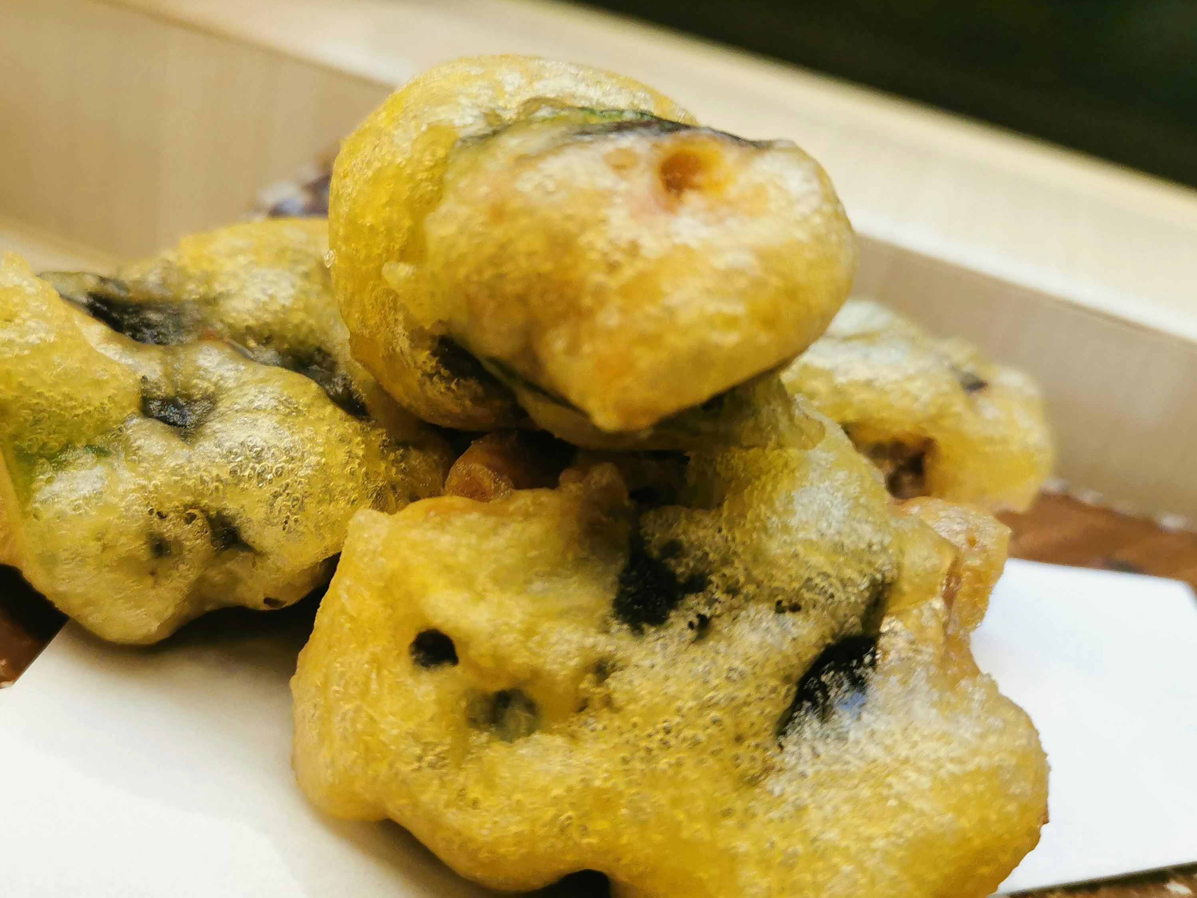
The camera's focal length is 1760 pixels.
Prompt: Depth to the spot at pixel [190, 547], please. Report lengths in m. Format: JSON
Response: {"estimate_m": 0.141}

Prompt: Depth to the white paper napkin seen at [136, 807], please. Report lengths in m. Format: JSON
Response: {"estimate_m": 0.134}

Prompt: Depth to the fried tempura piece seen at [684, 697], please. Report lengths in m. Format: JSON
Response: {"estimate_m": 0.126}

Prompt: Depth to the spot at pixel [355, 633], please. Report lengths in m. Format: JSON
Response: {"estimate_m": 0.131}

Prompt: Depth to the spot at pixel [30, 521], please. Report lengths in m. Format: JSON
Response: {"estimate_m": 0.137}

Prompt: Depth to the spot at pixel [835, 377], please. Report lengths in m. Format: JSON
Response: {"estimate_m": 0.162}

